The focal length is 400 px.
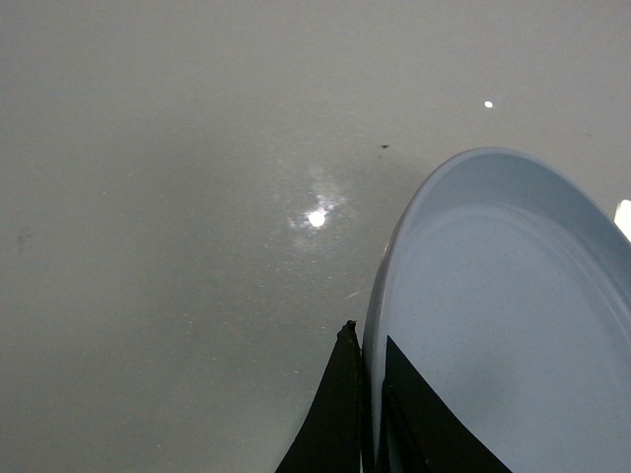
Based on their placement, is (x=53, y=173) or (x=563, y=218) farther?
(x=53, y=173)

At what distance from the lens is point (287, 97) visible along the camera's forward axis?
0.898 ft

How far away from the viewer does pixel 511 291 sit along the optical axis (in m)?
0.16

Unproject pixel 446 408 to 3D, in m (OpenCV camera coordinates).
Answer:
(0.024, 0.030, 0.071)

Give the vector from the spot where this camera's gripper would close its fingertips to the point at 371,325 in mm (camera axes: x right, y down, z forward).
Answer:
(4, -2, -11)

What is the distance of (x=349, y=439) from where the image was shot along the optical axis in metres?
0.06

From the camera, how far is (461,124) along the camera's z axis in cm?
29.3

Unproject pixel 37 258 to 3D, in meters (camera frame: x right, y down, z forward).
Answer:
(-0.145, 0.009, 0.204)

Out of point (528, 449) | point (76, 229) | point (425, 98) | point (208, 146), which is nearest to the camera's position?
point (528, 449)

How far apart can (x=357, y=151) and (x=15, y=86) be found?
22.2 centimetres

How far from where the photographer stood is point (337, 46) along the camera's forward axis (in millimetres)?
306

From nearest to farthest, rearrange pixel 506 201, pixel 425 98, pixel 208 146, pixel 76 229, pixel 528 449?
1. pixel 528 449
2. pixel 506 201
3. pixel 76 229
4. pixel 208 146
5. pixel 425 98

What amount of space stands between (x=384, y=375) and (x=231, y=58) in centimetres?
26.8

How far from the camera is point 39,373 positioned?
0.599 ft

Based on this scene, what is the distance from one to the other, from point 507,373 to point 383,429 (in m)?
0.09

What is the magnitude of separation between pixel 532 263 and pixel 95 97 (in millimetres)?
272

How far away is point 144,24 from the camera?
286 mm

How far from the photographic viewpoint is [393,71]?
0.999ft

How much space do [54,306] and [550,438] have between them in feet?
0.74

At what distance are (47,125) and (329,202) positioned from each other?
0.586 ft

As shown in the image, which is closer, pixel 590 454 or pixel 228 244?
pixel 590 454

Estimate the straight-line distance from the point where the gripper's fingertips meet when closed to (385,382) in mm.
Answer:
26

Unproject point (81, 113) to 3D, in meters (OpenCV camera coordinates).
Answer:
(-0.147, -0.080, 0.245)

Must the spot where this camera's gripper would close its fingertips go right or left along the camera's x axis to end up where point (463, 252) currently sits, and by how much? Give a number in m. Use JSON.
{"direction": "right", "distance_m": 0.049}

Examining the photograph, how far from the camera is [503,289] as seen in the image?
6.28 inches

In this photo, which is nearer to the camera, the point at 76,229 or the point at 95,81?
the point at 76,229

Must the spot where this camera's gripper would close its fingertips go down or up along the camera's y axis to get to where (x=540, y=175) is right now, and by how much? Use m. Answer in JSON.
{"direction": "up", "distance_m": 0.050}
